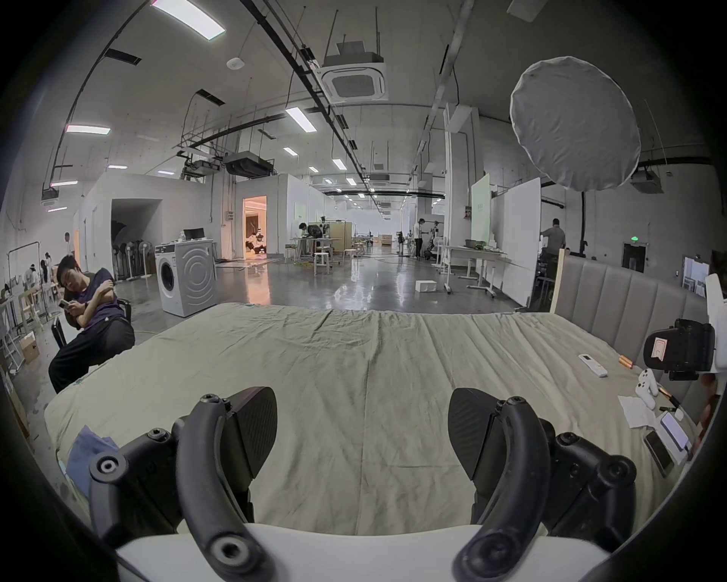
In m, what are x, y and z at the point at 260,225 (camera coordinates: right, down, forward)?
(-3.648, -2.343, 6.831)

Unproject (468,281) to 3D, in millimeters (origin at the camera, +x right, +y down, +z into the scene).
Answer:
(2206, -226, 4203)

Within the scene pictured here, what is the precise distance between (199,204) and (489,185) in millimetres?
8276

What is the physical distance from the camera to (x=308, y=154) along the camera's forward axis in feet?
22.07

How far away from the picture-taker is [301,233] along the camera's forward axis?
7177 millimetres

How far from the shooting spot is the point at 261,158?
220.30 inches

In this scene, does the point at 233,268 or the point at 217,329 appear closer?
the point at 217,329

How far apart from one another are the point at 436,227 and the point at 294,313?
670.7 centimetres

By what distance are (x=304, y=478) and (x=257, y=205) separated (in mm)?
8109

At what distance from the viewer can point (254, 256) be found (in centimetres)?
680.2

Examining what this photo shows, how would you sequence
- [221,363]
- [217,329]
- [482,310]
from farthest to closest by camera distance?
[482,310]
[217,329]
[221,363]

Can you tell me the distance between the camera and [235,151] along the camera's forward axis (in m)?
5.35

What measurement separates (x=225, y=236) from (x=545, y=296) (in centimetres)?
868.8

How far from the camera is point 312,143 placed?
616.5cm

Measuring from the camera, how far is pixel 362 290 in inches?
135.73

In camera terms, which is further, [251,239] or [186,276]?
[251,239]

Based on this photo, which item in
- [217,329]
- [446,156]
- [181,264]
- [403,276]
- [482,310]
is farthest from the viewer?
[446,156]

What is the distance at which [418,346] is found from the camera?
2.277 ft

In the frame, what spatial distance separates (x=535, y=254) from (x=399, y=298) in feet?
6.50

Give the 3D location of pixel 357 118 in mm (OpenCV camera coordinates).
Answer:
(-196, -5514, 5430)

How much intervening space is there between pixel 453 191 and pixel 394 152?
3128mm

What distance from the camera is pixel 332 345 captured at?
0.70 m

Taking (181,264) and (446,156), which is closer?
(181,264)
